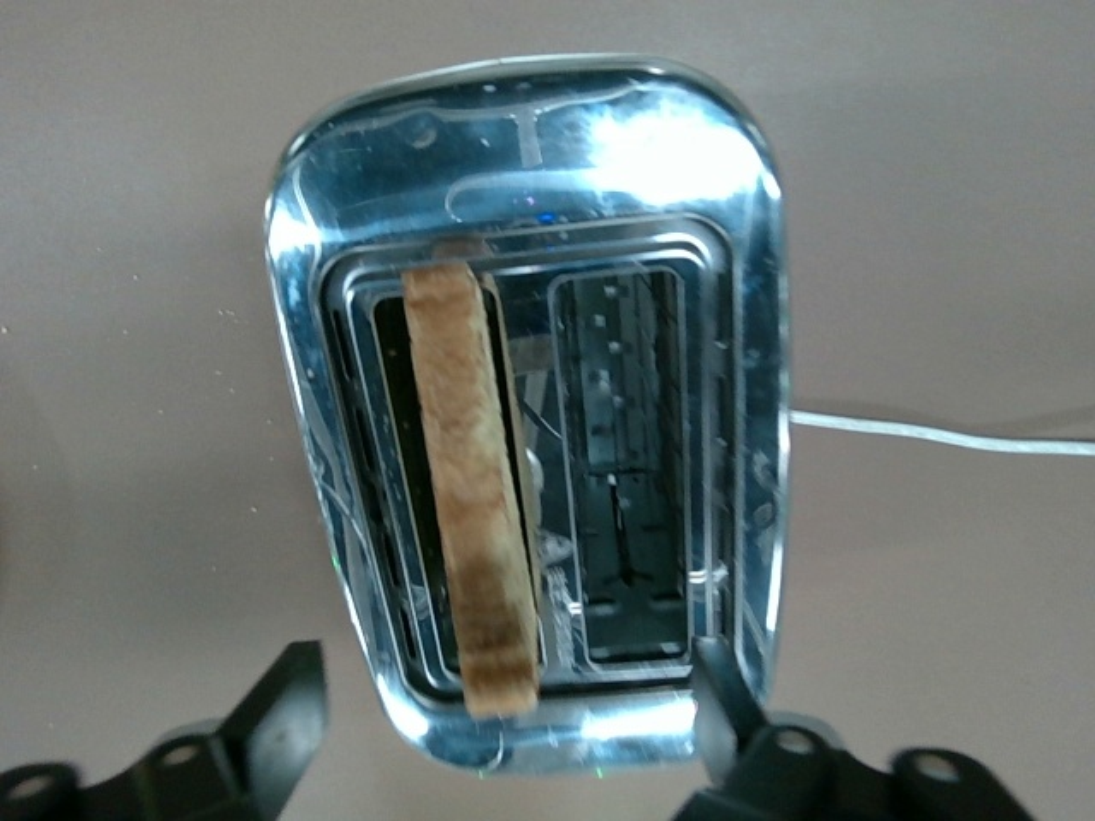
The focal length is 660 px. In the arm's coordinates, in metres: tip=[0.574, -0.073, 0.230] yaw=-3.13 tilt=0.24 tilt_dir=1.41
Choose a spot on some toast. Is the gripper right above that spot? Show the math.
Toast: pixel (469, 512)
Where the gripper would land: (511, 626)
Error right in the image ≈ -0.010 m
Error up in the image ≈ 0.030 m
Image right, in the arm's axes = (cos(yaw), sin(yaw)) = (cos(-3.13), sin(-3.13)) = (-1.000, -0.012)
Image up, in the arm's axes = (-sin(yaw), cos(yaw)) = (0.012, -1.000)
Move = error right · image right + error up · image up = -0.010 · (-1.000, -0.012) + 0.030 · (0.012, -1.000) = (0.010, -0.030) m
New position = tip + move = (0.574, -0.073) + (0.010, -0.030) = (0.584, -0.103) m
Distance to move = √(0.010² + (-0.030)²) = 0.032 m
Lined up (within 0.02 m)? 0.032 ≥ 0.02, so no
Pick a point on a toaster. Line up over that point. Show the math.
Toaster: pixel (529, 139)
Where the gripper would land: (511, 626)
Error right in the image ≈ 0.004 m
Error up in the image ≈ 0.120 m
Image right, in the arm's axes = (cos(yaw), sin(yaw)) = (cos(-3.13), sin(-3.13)) = (-1.000, -0.012)
Image up, in the arm's axes = (-sin(yaw), cos(yaw)) = (0.012, -1.000)
Move = error right · image right + error up · image up = 0.004 · (-1.000, -0.012) + 0.120 · (0.012, -1.000) = (-0.003, -0.120) m
New position = tip + move = (0.574, -0.073) + (-0.003, -0.120) = (0.571, -0.193) m
Distance to move = √((-0.003)² + (-0.120)²) = 0.120 m
Lined up before the move (within 0.02 m)? 0.120 ≥ 0.02, so no
